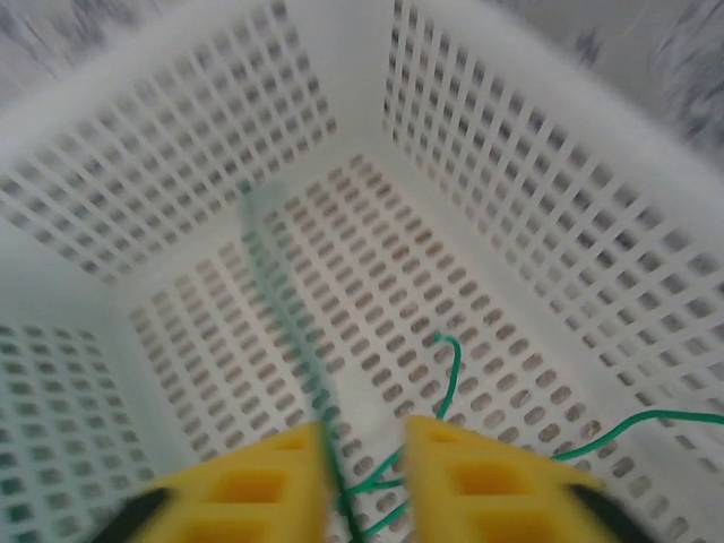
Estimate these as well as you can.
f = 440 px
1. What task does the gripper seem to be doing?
Handling a green cord or wire
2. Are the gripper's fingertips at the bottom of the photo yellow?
Yes, the gripper's fingertips are yellow.
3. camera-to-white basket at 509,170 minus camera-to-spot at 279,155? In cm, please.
approx. -6.8 centimetres
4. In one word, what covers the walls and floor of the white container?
Holes
